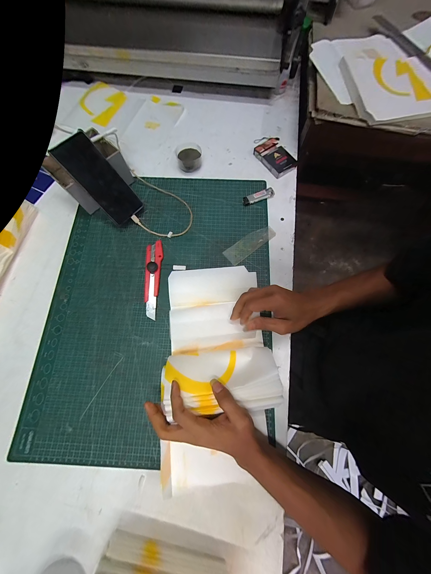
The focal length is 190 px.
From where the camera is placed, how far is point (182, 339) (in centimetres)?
34.2

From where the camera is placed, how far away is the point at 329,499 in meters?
0.29

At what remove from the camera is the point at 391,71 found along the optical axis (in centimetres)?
44.9

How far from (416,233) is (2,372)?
1.82 metres

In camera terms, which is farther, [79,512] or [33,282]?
[33,282]

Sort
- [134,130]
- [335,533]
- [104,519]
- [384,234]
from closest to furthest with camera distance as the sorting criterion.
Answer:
[335,533]
[104,519]
[134,130]
[384,234]

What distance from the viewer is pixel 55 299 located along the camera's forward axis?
409 mm

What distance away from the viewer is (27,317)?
39.5cm

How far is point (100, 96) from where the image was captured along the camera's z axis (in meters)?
0.57

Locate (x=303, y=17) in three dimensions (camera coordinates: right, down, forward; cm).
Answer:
(20.0, -61.4, 44.3)

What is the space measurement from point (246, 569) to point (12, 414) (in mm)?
451

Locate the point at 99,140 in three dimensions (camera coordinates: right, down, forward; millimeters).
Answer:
(-253, -321, 426)

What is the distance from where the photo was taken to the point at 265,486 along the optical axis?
287 millimetres

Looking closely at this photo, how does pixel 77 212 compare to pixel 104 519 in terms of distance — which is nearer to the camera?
pixel 104 519

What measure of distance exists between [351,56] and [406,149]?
0.24 meters

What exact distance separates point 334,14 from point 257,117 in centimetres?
38.7

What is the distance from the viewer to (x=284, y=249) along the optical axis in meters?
0.43

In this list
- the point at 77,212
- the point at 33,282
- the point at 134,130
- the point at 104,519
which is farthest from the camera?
the point at 134,130

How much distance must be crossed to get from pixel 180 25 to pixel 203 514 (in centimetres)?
116.1

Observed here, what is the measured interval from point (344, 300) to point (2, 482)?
2.077ft

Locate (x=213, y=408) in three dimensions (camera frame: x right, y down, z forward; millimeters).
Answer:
(-3, 178, 284)

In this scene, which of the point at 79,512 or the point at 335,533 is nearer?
the point at 335,533

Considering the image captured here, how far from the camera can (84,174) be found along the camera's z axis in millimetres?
384
